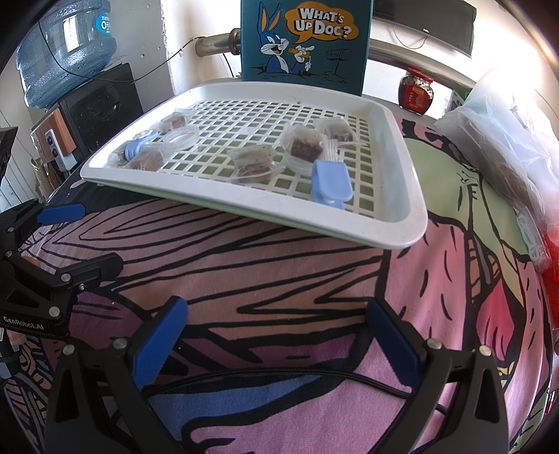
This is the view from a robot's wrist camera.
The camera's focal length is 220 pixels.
I'd like to know which is nearer the camera: the point at (323, 384) or the point at (348, 296).
the point at (323, 384)
Let me know the depth of the point at (169, 156).
17.1cm
Okay, how far behind the point at (370, 331) does the point at (438, 155) sit?
11.9cm
I need to know: is the point at (219, 174) over 30cm from the camera?
no
